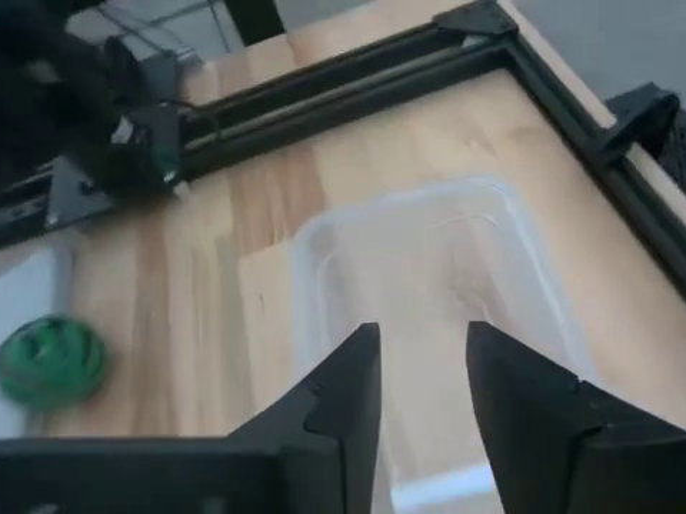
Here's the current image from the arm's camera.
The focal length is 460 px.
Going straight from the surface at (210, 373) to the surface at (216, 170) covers 19.1 cm.
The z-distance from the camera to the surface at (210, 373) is 31.6 cm.
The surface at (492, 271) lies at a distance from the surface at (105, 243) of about 32.2 cm.
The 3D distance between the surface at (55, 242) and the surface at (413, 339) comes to 31.2 cm.
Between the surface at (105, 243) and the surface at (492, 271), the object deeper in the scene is the surface at (105, 243).
